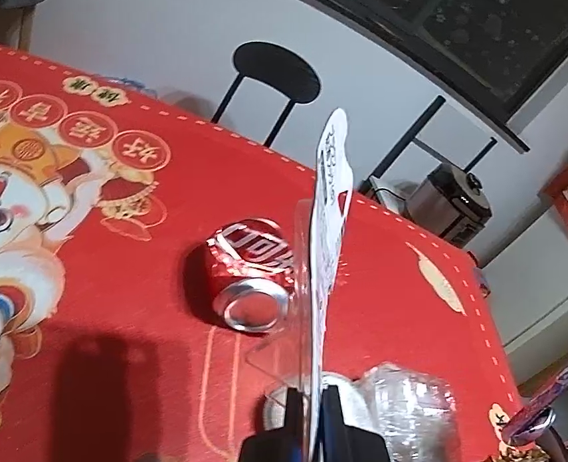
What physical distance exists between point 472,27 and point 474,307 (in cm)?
127.8

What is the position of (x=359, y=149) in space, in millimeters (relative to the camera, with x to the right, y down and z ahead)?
(287, -322, 1564)

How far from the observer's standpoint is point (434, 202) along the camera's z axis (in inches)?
53.02

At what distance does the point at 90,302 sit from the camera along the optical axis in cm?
29.3

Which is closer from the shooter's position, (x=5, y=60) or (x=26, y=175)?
(x=26, y=175)

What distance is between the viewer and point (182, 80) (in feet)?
4.19

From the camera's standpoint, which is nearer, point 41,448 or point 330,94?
point 41,448

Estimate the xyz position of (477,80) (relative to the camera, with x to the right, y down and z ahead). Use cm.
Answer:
(80.1, -67.7, 153.1)

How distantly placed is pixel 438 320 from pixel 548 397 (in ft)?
0.98

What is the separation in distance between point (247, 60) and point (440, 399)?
0.94 meters

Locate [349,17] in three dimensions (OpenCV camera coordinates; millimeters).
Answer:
(197, -698, 1184)

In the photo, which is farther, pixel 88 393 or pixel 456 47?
pixel 456 47

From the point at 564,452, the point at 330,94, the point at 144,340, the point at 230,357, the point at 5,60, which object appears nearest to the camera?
the point at 144,340

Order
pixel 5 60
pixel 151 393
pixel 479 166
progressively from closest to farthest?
1. pixel 151 393
2. pixel 5 60
3. pixel 479 166

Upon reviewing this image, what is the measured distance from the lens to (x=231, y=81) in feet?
4.30

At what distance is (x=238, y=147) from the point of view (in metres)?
0.58

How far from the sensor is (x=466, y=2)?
4.201 ft

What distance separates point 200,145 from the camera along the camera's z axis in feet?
1.75

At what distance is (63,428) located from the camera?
0.21 metres

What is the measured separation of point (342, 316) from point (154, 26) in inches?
43.99

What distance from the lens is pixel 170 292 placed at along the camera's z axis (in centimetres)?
34.1

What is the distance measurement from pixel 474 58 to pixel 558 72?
419mm

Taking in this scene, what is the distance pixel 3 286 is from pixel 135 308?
11.3 cm
